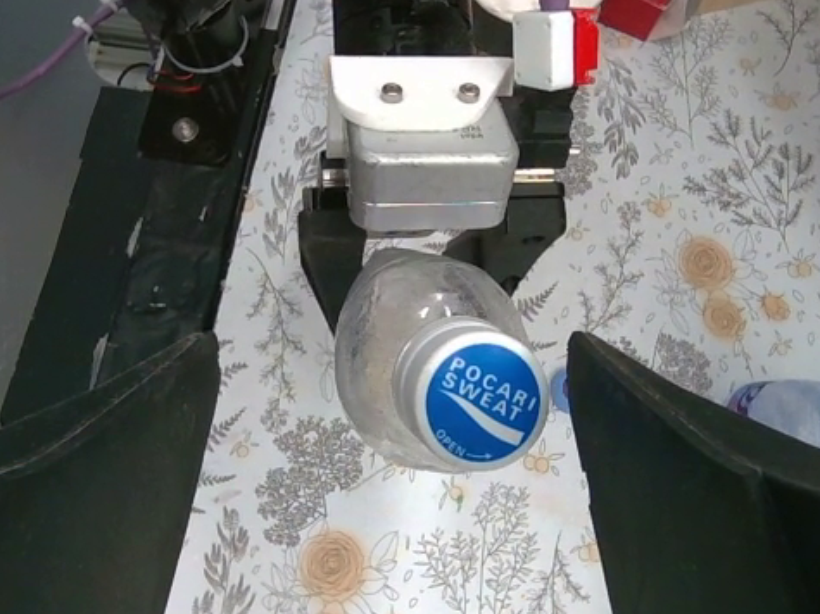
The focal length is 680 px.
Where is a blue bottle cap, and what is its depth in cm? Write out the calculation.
Position in the image: (472, 394)
Edges: (417, 336), (528, 447)
Apparent size = √((528 - 417)² + (447 - 336)²) = 157 px
Actual size ≈ 3.3 cm
Distance = focal length × actual size / apparent size = 680 × 3.3 / 157 = 14.3 cm
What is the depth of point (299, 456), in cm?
43.7
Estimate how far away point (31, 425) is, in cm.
9.3
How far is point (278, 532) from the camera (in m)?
0.422
